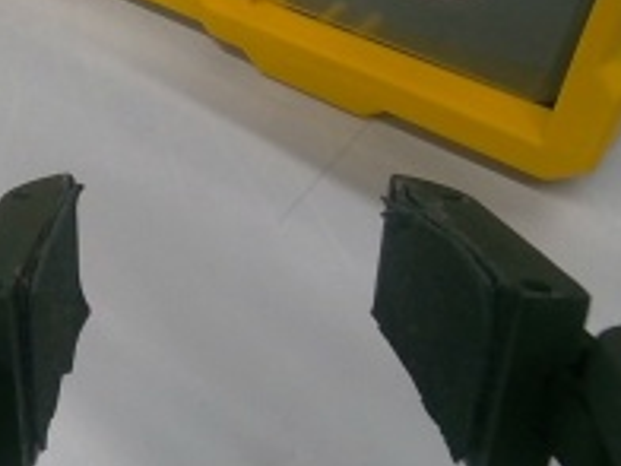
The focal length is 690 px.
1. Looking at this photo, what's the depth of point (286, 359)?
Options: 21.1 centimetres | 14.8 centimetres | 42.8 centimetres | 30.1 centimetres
21.1 centimetres
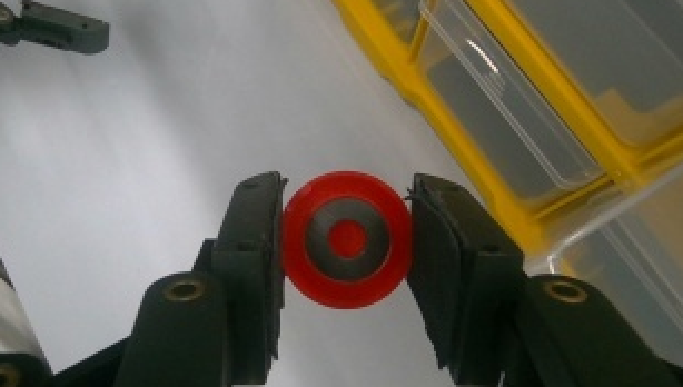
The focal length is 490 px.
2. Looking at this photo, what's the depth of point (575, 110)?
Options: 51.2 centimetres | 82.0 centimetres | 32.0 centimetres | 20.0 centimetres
20.0 centimetres
